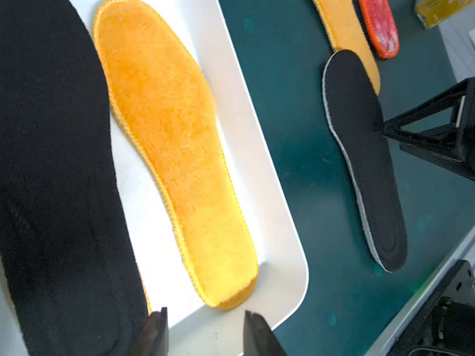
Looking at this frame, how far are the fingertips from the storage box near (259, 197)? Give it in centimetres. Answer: 13.0 cm.
